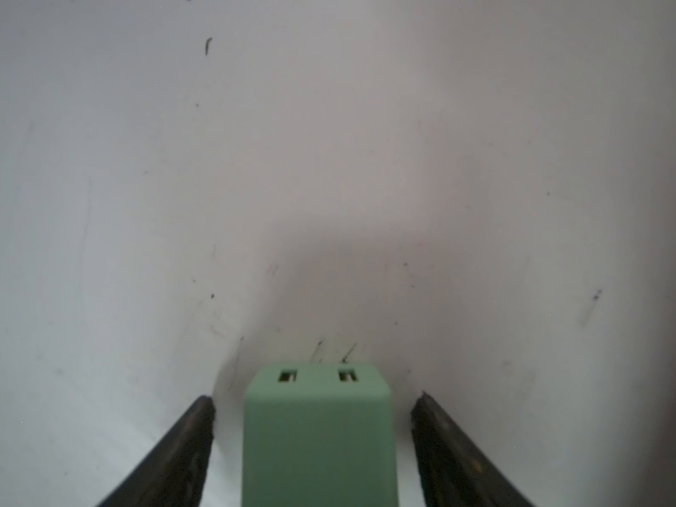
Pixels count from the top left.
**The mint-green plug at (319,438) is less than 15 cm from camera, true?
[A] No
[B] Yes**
B

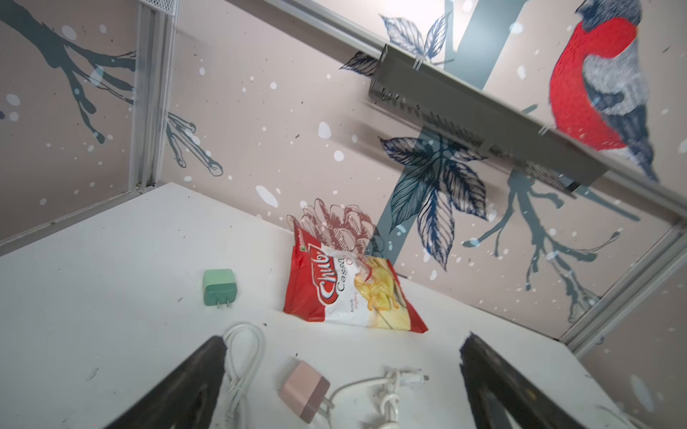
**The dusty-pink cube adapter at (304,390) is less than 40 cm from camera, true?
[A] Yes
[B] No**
A

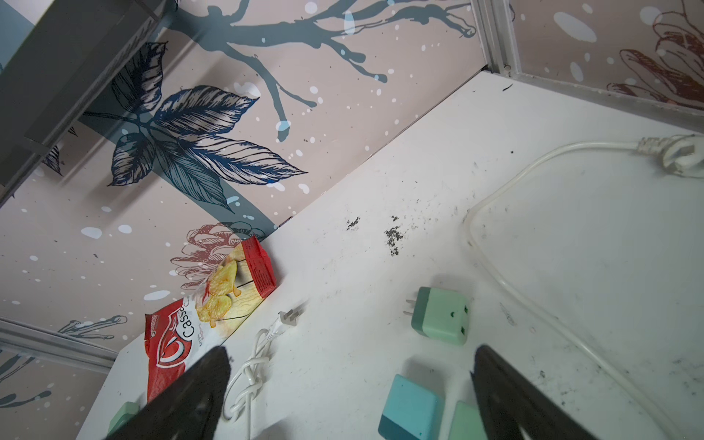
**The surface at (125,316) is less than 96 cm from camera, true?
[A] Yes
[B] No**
A

